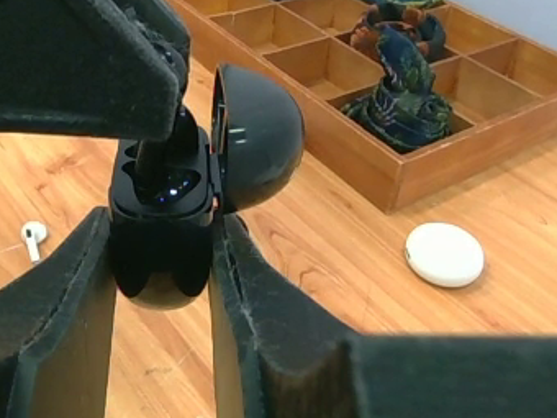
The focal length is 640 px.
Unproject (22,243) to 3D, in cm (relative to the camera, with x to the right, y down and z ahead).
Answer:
(-17.3, 2.4, 41.6)

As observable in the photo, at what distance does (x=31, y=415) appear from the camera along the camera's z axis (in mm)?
65

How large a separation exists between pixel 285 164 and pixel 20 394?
0.231ft

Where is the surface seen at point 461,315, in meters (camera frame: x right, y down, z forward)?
(0.112, 0.065, 0.424)

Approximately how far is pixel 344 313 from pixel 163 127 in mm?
319

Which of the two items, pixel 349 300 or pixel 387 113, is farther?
pixel 387 113

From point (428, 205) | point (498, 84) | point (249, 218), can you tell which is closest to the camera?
point (249, 218)

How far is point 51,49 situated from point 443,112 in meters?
0.42

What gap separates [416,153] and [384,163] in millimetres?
23

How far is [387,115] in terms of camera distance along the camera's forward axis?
48.3cm

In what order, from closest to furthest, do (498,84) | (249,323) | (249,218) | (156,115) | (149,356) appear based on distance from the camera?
1. (249,323)
2. (156,115)
3. (149,356)
4. (249,218)
5. (498,84)

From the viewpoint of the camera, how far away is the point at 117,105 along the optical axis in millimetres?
104

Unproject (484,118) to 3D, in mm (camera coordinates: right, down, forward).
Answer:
(184, -83, 598)

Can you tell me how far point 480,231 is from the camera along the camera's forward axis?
0.49 metres

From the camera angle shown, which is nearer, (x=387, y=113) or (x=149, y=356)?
(x=149, y=356)

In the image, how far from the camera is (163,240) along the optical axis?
0.12 m

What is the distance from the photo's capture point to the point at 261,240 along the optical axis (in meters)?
0.45

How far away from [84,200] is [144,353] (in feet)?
0.46

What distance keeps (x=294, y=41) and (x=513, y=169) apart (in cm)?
23.6

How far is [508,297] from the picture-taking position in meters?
0.44

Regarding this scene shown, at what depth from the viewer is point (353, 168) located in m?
0.50

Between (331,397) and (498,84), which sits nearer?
(331,397)

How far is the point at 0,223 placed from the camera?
42.6 centimetres
